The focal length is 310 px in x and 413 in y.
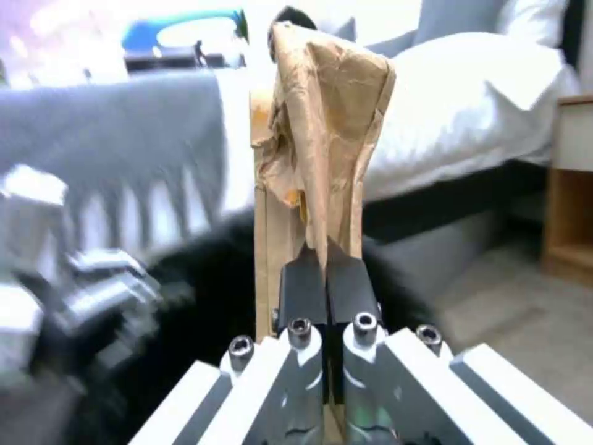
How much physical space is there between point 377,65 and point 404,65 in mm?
734

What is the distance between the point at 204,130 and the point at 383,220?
1.627 ft

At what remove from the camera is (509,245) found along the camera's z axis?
1.26 metres

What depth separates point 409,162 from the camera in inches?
29.38

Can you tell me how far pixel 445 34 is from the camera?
1.15 m

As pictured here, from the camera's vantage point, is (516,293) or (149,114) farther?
(516,293)

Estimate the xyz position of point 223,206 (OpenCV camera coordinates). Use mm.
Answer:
(-133, -17, 554)

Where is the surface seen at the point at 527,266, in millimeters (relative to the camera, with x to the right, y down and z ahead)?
(840, 130, 1097)

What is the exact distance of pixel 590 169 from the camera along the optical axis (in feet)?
2.90

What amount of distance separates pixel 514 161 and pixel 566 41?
0.45 meters

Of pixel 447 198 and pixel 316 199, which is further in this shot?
pixel 447 198

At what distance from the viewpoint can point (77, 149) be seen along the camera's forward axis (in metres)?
0.47

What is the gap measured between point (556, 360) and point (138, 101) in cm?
97.7

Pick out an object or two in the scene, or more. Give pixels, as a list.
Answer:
- brown paper (317, 149)

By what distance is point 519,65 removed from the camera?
0.80 metres

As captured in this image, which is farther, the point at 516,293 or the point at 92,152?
the point at 516,293

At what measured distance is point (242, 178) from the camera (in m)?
0.57

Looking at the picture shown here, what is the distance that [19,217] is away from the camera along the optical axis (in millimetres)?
196
